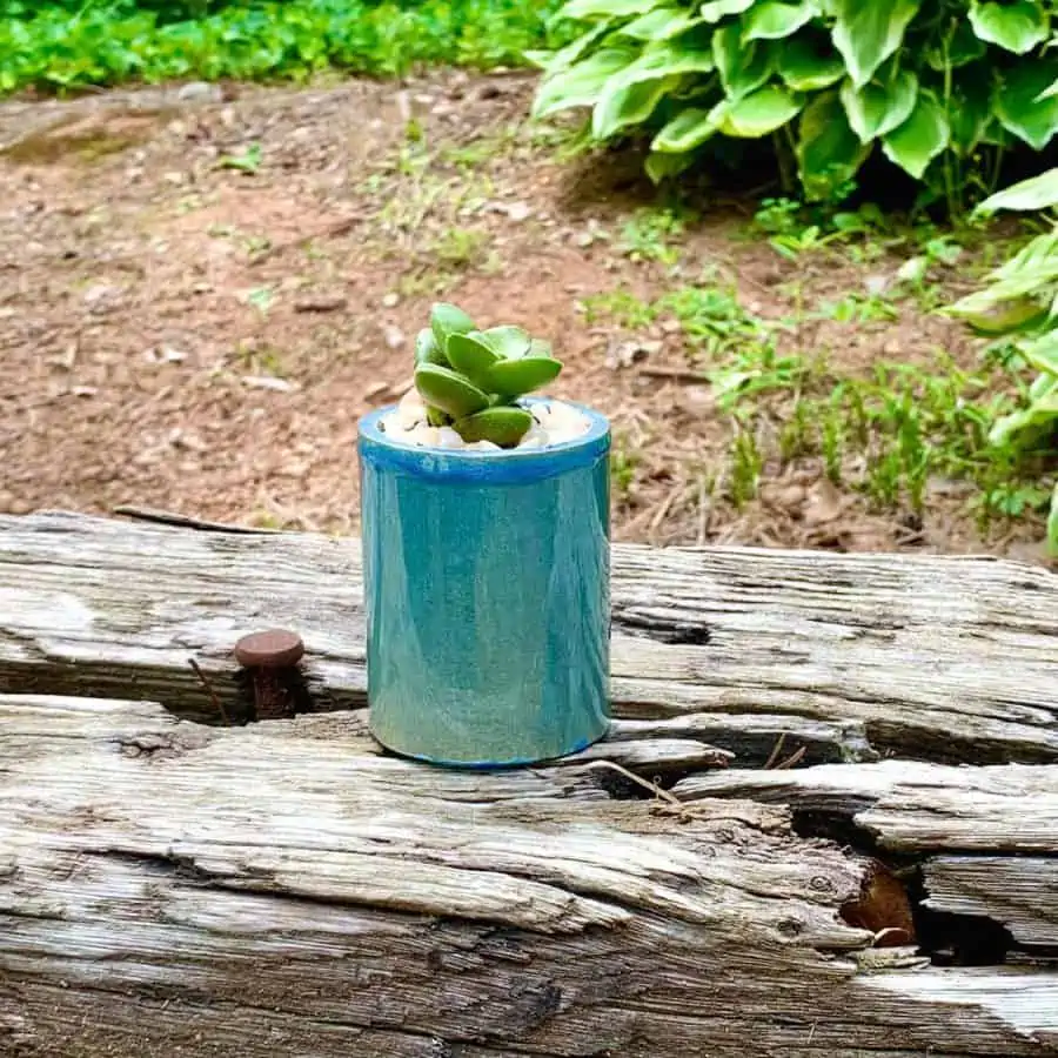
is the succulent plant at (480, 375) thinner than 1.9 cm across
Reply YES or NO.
NO.

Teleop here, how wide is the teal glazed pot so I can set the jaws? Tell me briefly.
About 6.3 cm.

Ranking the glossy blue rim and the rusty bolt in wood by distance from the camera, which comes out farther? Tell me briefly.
The rusty bolt in wood is farther.

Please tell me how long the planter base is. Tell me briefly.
Probably 5.8 cm.

